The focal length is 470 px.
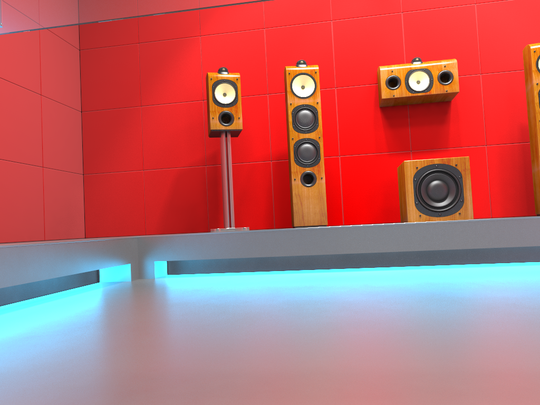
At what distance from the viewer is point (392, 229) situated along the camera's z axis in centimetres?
252

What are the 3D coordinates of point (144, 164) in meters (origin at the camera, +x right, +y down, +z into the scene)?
(-0.97, -0.29, 3.61)

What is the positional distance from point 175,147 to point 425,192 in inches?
73.7

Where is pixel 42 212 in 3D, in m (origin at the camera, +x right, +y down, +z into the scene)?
(-1.54, 0.07, 3.16)

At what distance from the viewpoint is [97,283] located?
2.62 meters

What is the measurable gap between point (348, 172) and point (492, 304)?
2013 millimetres

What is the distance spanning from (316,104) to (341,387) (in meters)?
2.30

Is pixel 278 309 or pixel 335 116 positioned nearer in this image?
pixel 278 309

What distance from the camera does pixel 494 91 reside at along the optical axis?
3.22 meters

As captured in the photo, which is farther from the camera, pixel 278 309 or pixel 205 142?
pixel 205 142

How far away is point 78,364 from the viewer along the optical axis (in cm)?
98

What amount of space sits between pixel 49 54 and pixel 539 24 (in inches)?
135

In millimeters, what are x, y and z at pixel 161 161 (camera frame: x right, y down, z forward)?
(-830, -313, 3583)

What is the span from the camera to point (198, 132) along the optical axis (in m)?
3.55

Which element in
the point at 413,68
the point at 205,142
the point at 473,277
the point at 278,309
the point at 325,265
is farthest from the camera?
the point at 205,142

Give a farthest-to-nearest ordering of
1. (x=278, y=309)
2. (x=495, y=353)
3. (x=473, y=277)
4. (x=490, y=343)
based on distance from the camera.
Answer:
(x=473, y=277) > (x=278, y=309) > (x=490, y=343) > (x=495, y=353)

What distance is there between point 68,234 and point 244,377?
9.75 feet

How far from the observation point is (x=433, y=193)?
8.75 feet

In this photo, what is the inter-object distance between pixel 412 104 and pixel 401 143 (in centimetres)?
29

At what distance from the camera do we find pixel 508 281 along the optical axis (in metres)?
1.89

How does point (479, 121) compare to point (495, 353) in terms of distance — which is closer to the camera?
point (495, 353)

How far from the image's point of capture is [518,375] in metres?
0.78

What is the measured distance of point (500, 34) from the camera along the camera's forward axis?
10.6ft
